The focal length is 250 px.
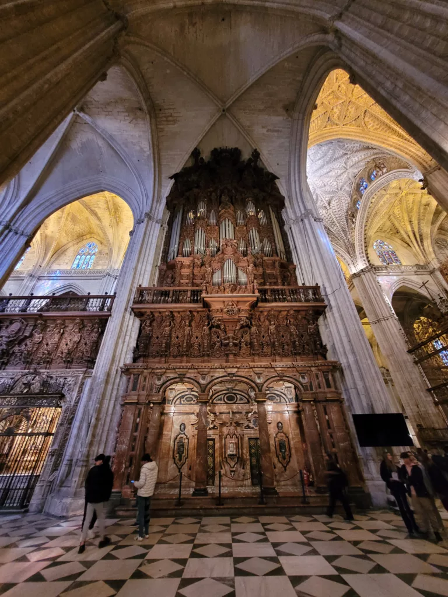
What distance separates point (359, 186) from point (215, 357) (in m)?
16.1

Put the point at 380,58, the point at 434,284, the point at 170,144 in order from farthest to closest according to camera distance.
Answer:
the point at 434,284 → the point at 170,144 → the point at 380,58

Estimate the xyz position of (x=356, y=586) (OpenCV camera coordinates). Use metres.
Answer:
(1.23, 2.67, 2.29)

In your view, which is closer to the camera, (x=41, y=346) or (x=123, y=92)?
(x=41, y=346)

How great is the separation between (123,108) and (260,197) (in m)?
7.75

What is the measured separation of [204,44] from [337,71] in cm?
664

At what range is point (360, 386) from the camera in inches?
242

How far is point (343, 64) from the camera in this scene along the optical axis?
7270 millimetres

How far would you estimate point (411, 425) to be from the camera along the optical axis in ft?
39.6

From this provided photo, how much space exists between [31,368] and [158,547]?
648cm

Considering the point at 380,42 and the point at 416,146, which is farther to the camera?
the point at 416,146

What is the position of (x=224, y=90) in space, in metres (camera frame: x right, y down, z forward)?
(0.01, -10.34, 12.22)

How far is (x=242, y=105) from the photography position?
41.5 feet

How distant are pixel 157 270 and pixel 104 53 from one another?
619 centimetres

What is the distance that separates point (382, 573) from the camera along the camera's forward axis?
2.47 meters

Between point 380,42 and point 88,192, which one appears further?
point 88,192

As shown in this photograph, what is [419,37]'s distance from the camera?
14.2ft

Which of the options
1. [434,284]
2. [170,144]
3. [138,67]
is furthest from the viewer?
[434,284]

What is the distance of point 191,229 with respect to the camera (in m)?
10.8

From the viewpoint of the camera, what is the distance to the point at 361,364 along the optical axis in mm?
6355

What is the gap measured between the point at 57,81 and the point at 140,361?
21.9 feet

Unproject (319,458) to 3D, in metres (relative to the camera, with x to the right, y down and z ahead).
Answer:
(2.24, 3.74, 5.75)

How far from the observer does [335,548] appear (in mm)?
3125
